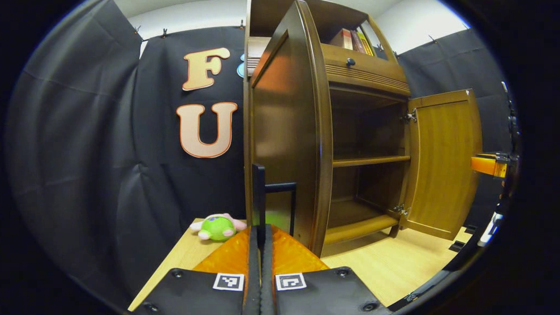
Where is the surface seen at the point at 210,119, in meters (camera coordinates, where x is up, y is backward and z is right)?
(0.216, -0.784, -0.342)

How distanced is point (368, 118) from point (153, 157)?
1035 millimetres

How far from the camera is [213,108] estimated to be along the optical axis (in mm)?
779

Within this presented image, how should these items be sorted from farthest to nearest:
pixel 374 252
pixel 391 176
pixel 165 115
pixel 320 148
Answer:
pixel 165 115 → pixel 391 176 → pixel 374 252 → pixel 320 148

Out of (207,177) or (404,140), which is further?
(207,177)

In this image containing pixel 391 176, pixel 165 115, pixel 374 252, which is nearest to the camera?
pixel 374 252

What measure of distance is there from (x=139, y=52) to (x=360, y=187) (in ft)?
4.98

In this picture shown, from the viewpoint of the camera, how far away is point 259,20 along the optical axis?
0.55 metres

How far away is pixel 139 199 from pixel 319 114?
889mm

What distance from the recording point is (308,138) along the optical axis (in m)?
0.15

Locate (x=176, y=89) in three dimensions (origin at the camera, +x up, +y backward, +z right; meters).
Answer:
(0.407, -0.721, -0.537)

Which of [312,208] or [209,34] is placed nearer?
[312,208]

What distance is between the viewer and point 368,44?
1.727 ft

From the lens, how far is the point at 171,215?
744 mm

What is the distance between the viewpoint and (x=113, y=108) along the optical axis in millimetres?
495

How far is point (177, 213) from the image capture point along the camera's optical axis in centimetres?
77.2

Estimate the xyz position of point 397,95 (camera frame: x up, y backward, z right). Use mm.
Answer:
(203, -403, 368)

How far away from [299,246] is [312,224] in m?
0.04

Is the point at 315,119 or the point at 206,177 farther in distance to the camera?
the point at 206,177

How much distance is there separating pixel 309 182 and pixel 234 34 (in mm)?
1132

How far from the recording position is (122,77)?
0.52 meters

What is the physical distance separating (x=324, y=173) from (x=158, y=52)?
1.14m

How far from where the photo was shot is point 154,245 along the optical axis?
0.60 meters
